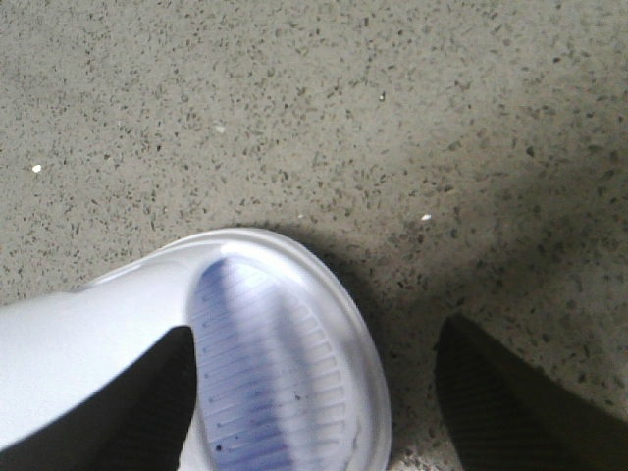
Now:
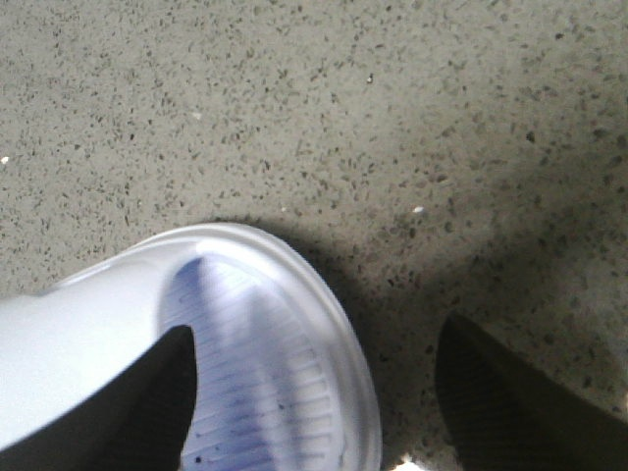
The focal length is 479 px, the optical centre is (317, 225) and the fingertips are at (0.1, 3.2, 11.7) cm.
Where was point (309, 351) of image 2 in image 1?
[325, 345]
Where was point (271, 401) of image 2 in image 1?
[288, 393]
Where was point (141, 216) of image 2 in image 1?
[166, 221]
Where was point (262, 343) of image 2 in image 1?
[281, 339]
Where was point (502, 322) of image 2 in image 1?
[504, 322]
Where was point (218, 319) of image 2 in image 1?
[240, 316]
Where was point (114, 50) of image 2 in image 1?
[143, 67]
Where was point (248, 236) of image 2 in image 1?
[269, 240]
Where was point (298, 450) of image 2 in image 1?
[313, 437]
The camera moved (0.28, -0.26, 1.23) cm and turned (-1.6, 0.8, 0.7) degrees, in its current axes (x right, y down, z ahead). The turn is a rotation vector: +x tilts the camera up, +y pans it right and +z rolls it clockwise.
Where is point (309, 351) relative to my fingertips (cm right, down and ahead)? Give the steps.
In image 1: (325, 345)
Lens distortion: small
With the camera's turn undone = (325, 345) rotated by (1.6, -0.8, -0.7) degrees = (320, 331)
Shift in y = 331 - 351 = -20 px
Pixels from centre = 331 - 225 = 106 px
Depth = (focal length * move down - pixels from centre * move ahead) / shift = (479 * (-0.26) - 106 * 1.23) / (-20) = (-124.54 - 130.38) / (-20) = -254.92 / (-20) = 12.7 cm
Right of the camera = (x - centre x) * depth / focal length = (309 - 317) * 12.7 / 479 = -0.2 cm
Down from the camera = (y - centre y) * depth / focal length = (351 - 225) * 12.7 / 479 = 3.3 cm
Offset = (right, down, depth) - fingertips = (-0.2, 3.3, 12.7) - (0.1, 3.2, 11.7) = (-0.3, 0.1, 1.0) cm
If I closed now, would that point be between the fingertips? maybe
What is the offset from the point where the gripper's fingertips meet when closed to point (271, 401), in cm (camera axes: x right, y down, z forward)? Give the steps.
In image 1: (288, 393)
Lens distortion: small
With the camera's turn undone = (288, 393) rotated by (1.6, -0.8, -0.7) degrees = (284, 379)
Shift in y = 379 - 401 = -22 px
Pixels from centre = 379 - 225 = 154 px
Depth = (focal length * move down - pixels from centre * move ahead) / shift = (479 * (-0.26) - 154 * 1.23) / (-22) = (-124.54 - 189.42) / (-22) = -313.96 / (-22) = 14.3 cm
Right of the camera = (x - centre x) * depth / focal length = (271 - 317) * 14.3 / 479 = -1.4 cm
Down from the camera = (y - centre y) * depth / focal length = (401 - 225) * 14.3 / 479 = 5.3 cm
Offset = (right, down, depth) - fingertips = (-1.4, 5.3, 14.3) - (0.1, 3.2, 11.7) = (-1.5, 2.1, 2.6) cm
If I closed now, would that point be between the fingertips? no
